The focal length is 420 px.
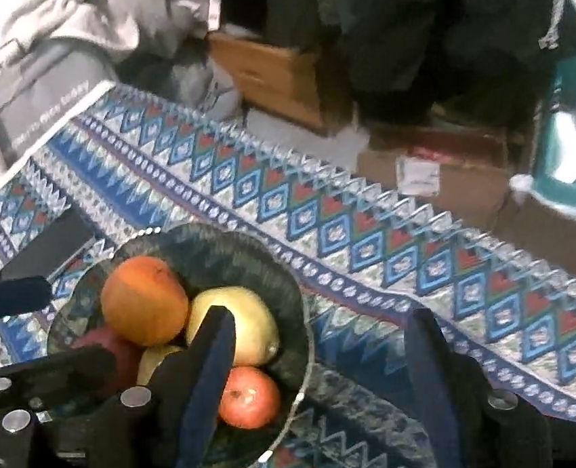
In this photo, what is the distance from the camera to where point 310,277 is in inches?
14.58

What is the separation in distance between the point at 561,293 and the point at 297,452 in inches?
9.46

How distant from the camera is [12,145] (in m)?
0.54

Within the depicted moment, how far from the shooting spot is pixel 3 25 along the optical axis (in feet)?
1.52

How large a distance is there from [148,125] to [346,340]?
371 millimetres

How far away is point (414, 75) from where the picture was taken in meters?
0.54

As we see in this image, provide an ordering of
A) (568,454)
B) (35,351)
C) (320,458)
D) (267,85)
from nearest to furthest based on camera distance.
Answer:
1. (568,454)
2. (320,458)
3. (35,351)
4. (267,85)

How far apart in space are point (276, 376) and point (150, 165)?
30.8cm

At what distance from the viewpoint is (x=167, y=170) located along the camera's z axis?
473 millimetres

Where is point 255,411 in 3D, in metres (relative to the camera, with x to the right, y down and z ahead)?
(-0.023, 0.119, 0.264)

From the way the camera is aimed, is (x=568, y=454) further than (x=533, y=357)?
No

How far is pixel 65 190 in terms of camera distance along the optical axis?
19.55 inches

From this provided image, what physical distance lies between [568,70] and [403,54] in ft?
0.78

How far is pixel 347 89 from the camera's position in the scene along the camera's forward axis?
88.8cm

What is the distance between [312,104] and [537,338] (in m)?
0.71

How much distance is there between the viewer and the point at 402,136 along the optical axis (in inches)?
29.81

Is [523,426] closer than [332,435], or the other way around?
[523,426]

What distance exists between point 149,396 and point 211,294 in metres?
0.24

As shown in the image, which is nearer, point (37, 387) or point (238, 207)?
point (37, 387)

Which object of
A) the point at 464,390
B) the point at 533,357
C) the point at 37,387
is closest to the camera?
the point at 464,390

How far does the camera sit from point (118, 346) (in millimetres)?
306

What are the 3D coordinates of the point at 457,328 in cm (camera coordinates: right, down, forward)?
(12.8, 7.4, 29.7)

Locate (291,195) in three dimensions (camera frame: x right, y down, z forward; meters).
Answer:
(0.004, -0.038, 0.413)
